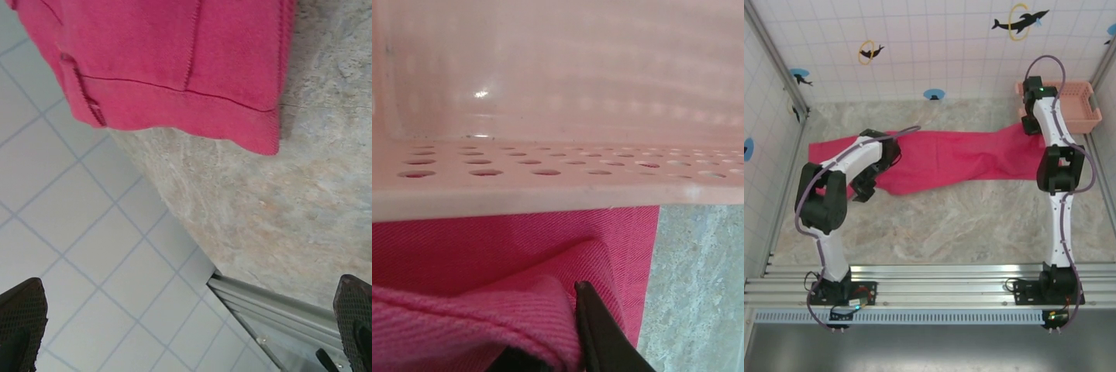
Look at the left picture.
Camera distance of the pants at (171, 63)? I need it in centimetres.
=> 14.9 cm
How far off is the spot at pixel (347, 186) from whoever took this picture? I need it in centimetres.
=> 17.1 cm
Could you check which is nearer to the camera, the spot at pixel (179, 240) or the spot at pixel (207, 179)?
=> the spot at pixel (207, 179)
Find the distance between the spot at pixel (140, 111) and the camera. I need it in centimetres.
=> 18.7 cm
